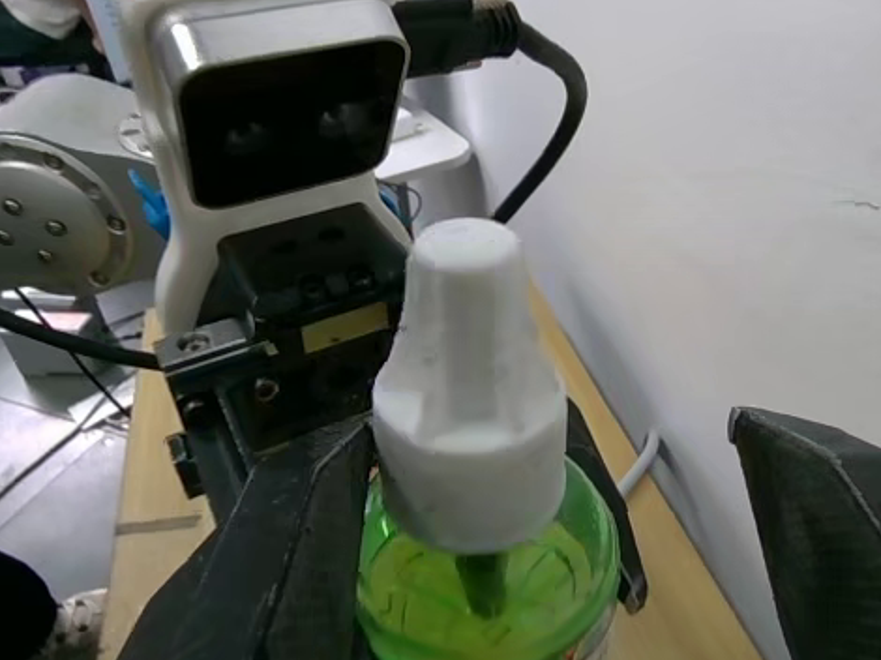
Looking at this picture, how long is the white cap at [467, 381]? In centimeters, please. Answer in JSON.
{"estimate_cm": 4.5}
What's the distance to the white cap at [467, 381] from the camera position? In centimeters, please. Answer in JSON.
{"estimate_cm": 9.1}
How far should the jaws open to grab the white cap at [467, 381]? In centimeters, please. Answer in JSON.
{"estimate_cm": 2.5}
